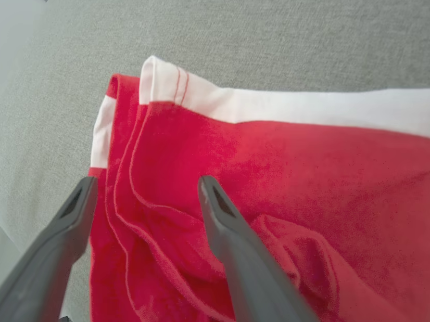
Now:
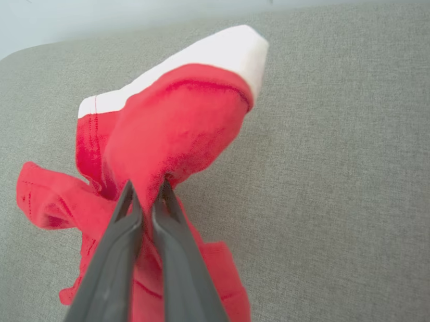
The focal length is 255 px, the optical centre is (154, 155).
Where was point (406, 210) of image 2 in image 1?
out of view
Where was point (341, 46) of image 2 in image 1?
out of view
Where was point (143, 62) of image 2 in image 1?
out of view
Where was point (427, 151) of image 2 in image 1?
out of view
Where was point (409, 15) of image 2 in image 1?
out of view
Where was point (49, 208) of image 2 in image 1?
moved
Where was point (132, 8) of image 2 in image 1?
out of view
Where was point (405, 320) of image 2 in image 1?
out of view
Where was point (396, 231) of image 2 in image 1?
out of view
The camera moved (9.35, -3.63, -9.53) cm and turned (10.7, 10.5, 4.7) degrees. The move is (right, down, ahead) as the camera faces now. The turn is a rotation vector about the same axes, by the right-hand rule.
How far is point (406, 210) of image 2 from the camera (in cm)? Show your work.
Same point in image 1: out of view, so can't triangulate
Depth by eye ≈ 15.1 cm
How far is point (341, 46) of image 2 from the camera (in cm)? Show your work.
Same point in image 1: out of view, so can't triangulate
Depth by eye ≈ 22.1 cm
